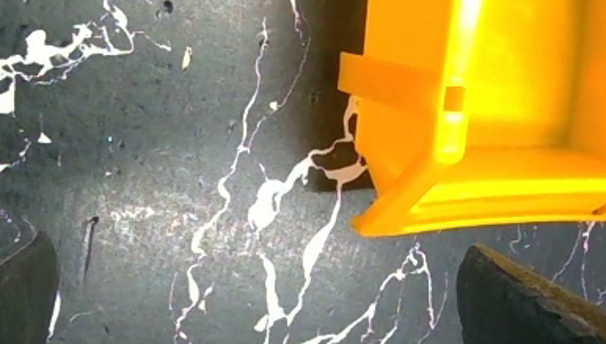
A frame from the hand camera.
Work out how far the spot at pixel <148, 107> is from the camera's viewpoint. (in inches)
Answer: About 9.4 inches
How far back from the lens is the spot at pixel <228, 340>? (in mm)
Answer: About 269 millimeters
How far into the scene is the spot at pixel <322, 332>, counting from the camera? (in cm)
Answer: About 28.4 centimeters
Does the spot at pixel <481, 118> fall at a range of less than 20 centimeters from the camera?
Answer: No
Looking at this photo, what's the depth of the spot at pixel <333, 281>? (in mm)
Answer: About 280 millimeters
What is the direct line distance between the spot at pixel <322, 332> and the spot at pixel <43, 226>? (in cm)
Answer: About 12.1 centimeters
